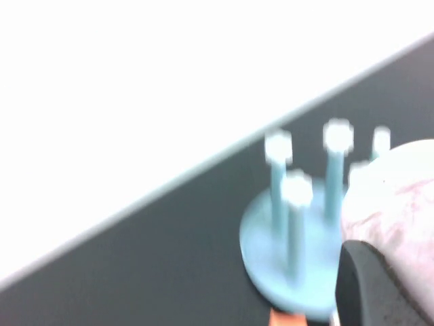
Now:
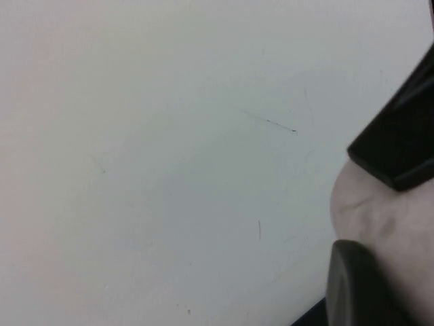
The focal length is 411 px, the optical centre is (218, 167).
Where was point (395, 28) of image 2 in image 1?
out of view
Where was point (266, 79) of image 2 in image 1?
out of view
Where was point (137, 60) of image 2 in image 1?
out of view
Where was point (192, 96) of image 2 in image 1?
out of view
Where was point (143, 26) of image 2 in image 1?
out of view
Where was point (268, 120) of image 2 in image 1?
out of view
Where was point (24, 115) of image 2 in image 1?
out of view
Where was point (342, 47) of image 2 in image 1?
out of view
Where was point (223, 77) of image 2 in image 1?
out of view
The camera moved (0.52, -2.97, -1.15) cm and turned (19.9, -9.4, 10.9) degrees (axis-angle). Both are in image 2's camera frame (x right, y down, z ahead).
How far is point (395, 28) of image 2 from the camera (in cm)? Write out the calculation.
In image 1: out of view, so can't triangulate
Depth by eye ≈ 46.3 cm
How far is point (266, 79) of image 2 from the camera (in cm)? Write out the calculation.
In image 1: out of view, so can't triangulate
Depth by eye ≈ 42.7 cm
